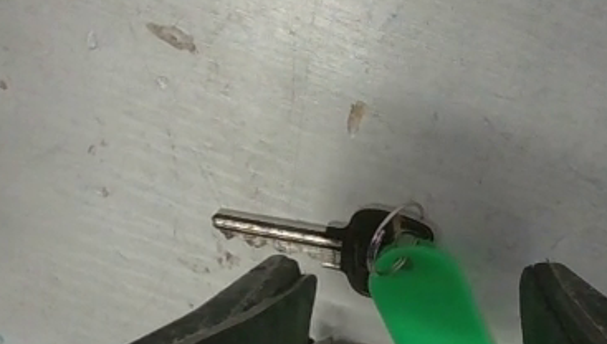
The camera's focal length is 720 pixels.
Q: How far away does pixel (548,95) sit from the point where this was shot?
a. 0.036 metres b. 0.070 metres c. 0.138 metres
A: c
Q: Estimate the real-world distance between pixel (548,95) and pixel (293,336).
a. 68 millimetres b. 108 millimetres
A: a
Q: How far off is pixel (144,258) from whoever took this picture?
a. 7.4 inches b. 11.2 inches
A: a
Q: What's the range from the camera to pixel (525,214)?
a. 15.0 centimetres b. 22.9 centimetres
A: a
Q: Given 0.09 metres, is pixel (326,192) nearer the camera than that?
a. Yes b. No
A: b
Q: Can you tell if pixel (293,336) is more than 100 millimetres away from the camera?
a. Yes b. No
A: a
